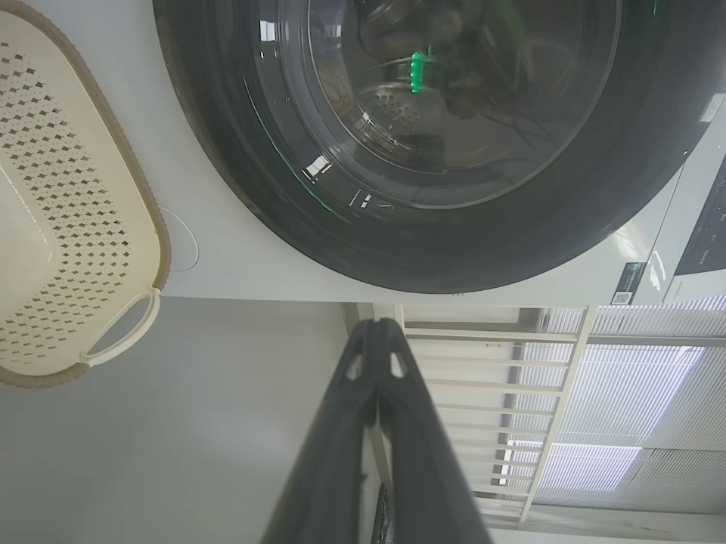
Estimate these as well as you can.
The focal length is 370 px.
the spot at (26, 500) depth ... 407 mm
range to the spot at (283, 408) ... 1068 mm
viewer distance to the spot at (262, 125) ... 355 mm
larger camera distance the spot at (318, 270) or the spot at (486, 32) ... the spot at (318, 270)
the spot at (355, 45) camera distance ... 366 mm
the spot at (473, 423) depth estimate ... 2086 mm
